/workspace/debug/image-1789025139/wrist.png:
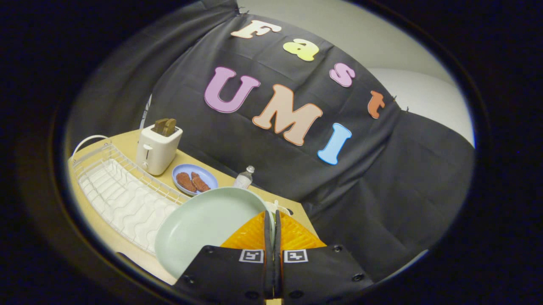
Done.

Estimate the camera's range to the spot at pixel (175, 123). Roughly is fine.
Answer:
46 centimeters
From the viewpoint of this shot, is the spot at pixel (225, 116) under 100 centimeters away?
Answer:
yes
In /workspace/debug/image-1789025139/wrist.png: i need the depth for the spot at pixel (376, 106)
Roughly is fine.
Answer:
82 centimeters
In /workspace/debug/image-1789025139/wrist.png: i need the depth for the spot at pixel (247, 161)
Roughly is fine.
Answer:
82 centimeters
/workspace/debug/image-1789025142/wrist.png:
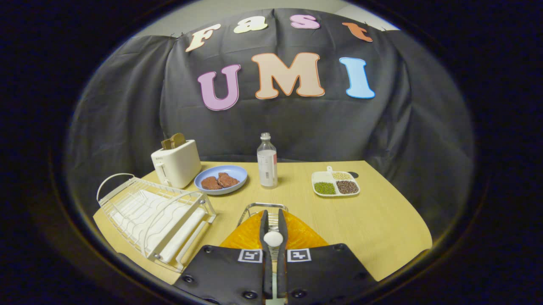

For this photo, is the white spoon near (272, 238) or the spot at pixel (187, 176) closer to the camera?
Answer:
the white spoon near (272, 238)
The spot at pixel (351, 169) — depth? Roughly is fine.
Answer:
51 centimeters
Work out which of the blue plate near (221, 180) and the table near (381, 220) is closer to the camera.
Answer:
the table
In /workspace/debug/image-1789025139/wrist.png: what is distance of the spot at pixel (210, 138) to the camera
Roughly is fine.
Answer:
76 centimeters
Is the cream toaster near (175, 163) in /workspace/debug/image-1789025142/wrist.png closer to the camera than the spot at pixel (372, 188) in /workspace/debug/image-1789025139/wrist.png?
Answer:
yes
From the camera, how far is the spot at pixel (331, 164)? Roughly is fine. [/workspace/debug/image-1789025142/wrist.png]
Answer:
57 centimeters
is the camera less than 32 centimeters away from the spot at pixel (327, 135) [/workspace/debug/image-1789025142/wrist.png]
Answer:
no
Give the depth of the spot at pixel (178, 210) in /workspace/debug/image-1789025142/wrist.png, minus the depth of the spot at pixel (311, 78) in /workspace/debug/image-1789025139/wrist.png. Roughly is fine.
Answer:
-42 centimeters
